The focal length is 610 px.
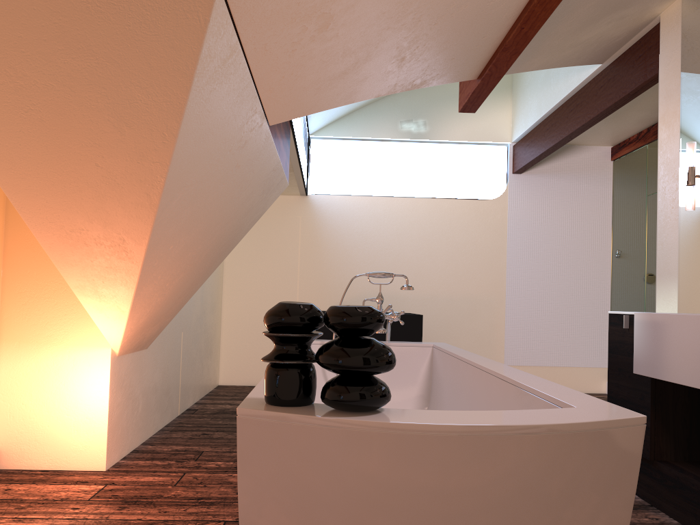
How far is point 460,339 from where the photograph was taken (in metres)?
6.07

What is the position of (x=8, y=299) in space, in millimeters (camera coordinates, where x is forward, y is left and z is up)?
(2961, 1669, -60)

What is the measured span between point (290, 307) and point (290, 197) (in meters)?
4.98

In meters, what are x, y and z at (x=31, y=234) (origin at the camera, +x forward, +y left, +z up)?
(2.98, 1.57, 0.26)

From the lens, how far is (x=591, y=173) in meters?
6.17

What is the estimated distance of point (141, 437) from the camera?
3.54 meters

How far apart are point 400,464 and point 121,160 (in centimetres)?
128

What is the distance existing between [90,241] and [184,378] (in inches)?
99.5

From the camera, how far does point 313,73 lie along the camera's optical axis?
214 centimetres

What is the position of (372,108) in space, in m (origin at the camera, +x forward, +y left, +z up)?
(6.15, -0.23, 1.81)

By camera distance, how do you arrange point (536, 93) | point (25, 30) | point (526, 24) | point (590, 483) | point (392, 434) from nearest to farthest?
1. point (392, 434)
2. point (590, 483)
3. point (25, 30)
4. point (526, 24)
5. point (536, 93)

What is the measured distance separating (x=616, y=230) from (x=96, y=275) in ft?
17.0

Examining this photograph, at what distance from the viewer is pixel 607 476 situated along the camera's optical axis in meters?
1.17

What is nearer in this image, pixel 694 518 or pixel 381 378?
pixel 694 518

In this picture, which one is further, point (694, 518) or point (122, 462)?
point (122, 462)

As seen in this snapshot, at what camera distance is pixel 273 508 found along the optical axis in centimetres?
117

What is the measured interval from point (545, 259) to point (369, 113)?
2.32 m

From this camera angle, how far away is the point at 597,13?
2.98 m

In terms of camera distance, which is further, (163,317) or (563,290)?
(563,290)

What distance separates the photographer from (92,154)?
1802mm

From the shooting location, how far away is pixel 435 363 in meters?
3.03

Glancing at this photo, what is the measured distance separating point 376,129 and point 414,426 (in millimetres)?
5407

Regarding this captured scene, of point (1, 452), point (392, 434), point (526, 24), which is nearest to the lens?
point (392, 434)
